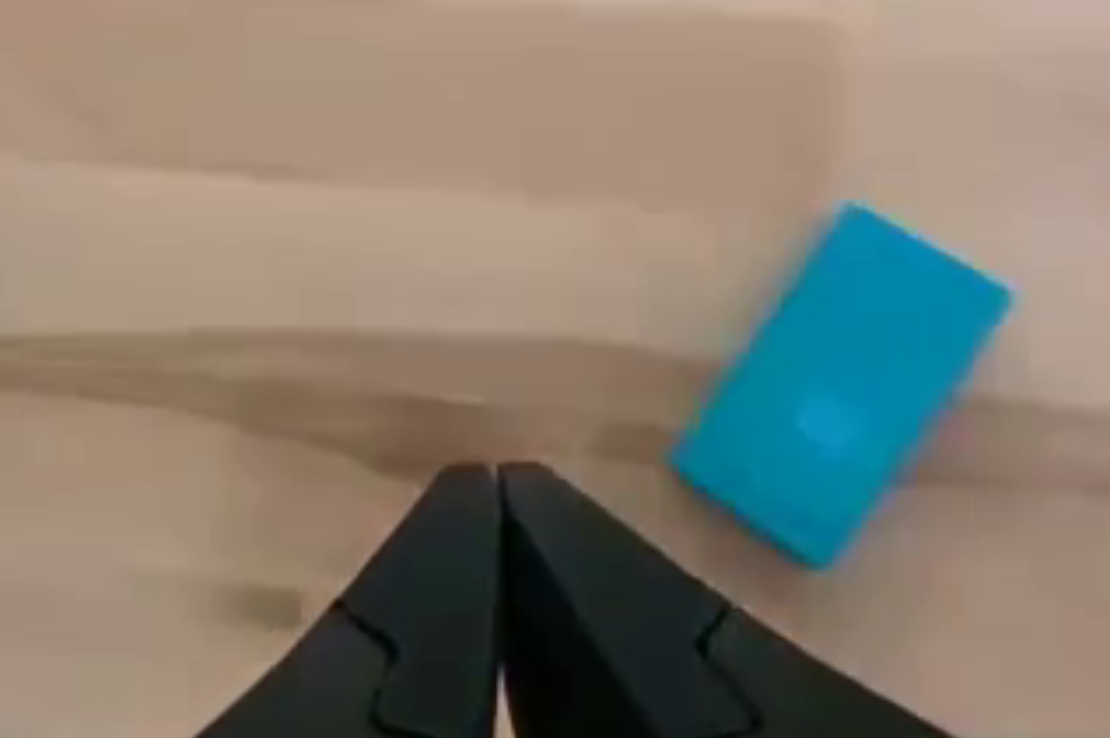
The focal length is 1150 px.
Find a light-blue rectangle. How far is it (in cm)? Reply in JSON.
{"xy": [845, 382], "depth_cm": 21.6}
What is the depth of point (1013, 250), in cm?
22.7
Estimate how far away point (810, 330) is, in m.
0.219
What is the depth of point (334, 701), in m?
0.063
